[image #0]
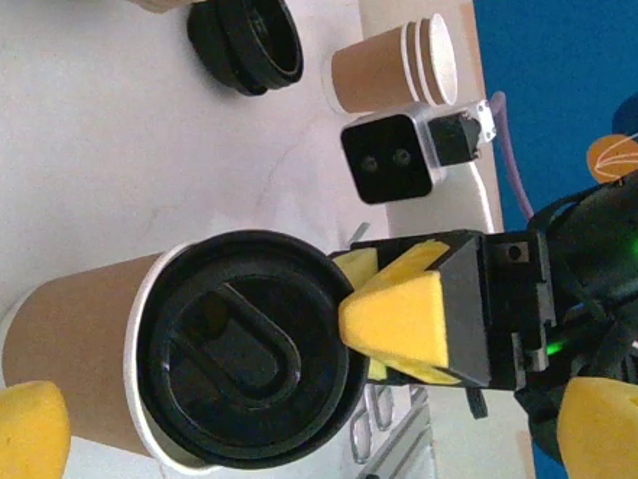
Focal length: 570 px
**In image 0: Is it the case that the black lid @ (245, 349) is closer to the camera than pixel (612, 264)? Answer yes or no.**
yes

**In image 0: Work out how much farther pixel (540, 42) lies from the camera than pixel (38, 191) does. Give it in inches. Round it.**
roughly 16 in

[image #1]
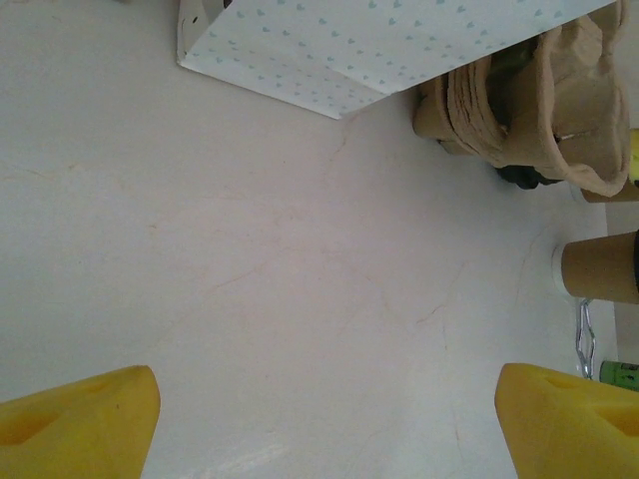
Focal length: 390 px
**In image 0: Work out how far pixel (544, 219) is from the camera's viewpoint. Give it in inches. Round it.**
roughly 13 in

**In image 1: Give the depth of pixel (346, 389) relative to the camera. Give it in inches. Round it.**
roughly 10 in

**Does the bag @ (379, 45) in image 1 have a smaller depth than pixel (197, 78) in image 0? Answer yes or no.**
yes

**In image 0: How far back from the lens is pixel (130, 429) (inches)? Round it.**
roughly 8 in

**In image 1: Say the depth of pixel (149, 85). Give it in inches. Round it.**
roughly 8 in

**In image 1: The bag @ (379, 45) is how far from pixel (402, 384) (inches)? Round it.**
roughly 9 in

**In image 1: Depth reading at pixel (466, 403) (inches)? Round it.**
roughly 13 in

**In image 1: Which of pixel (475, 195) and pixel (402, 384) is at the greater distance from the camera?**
pixel (475, 195)

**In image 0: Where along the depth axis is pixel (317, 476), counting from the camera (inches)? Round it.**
roughly 19 in

